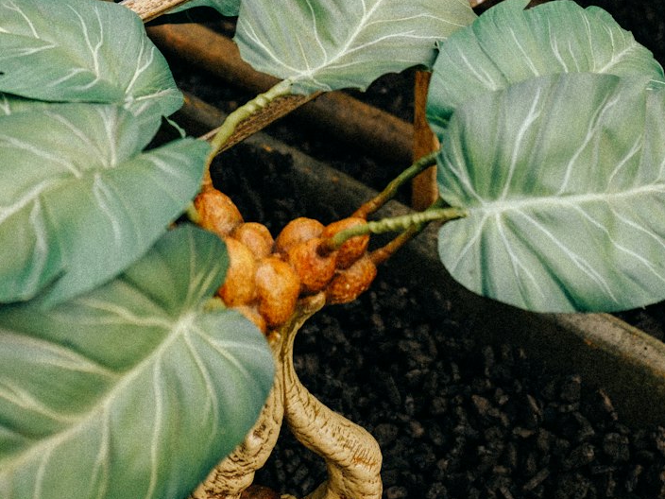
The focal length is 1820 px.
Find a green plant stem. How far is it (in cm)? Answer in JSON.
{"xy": [400, 223], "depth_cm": 133.5}
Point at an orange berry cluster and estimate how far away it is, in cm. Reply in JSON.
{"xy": [284, 261], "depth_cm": 131.2}
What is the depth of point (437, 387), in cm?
173.3
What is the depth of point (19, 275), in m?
1.175
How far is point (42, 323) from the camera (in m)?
1.189
